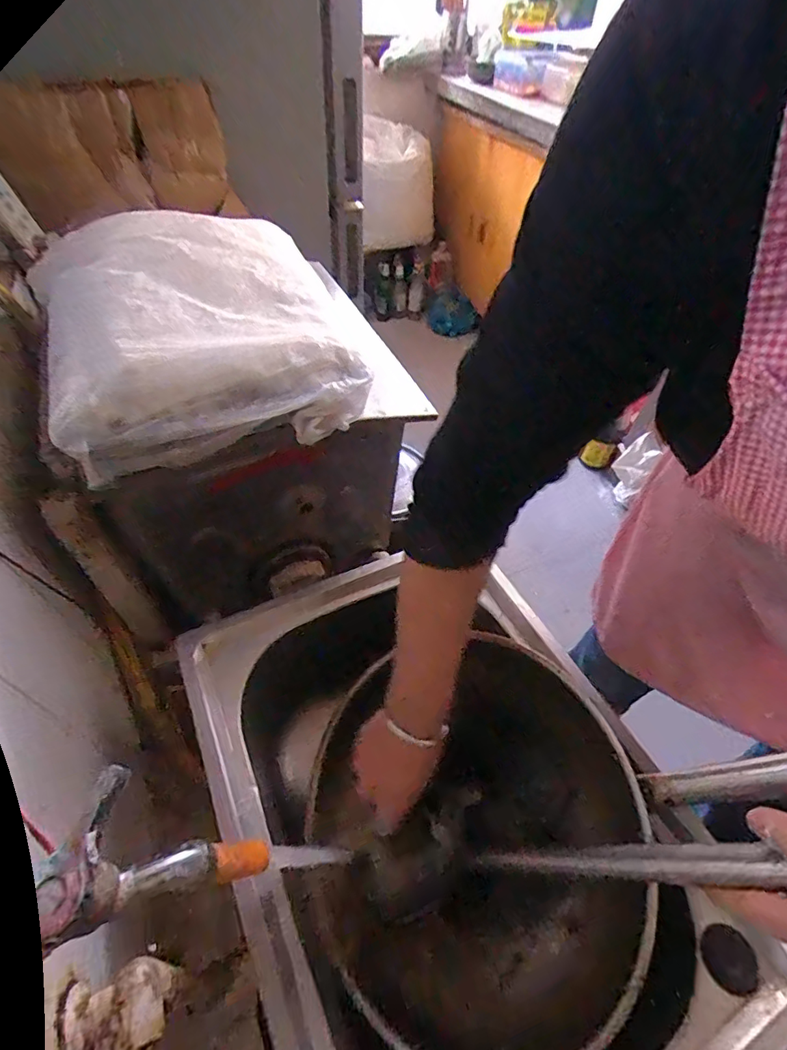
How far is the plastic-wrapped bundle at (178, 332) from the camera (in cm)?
48.7
